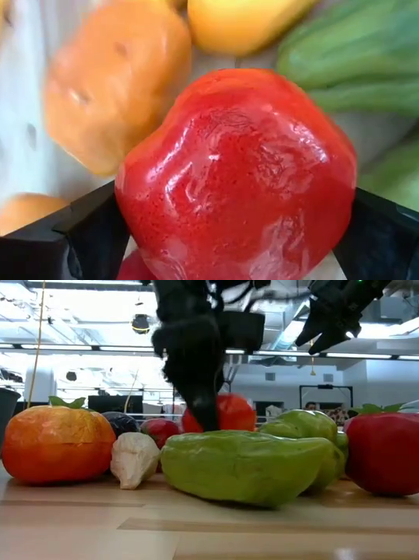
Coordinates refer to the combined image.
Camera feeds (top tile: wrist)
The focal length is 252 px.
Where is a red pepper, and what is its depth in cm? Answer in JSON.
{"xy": [238, 171], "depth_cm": 6.8}
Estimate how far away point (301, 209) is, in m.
0.07
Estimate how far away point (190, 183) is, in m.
0.07
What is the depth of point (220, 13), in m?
0.11
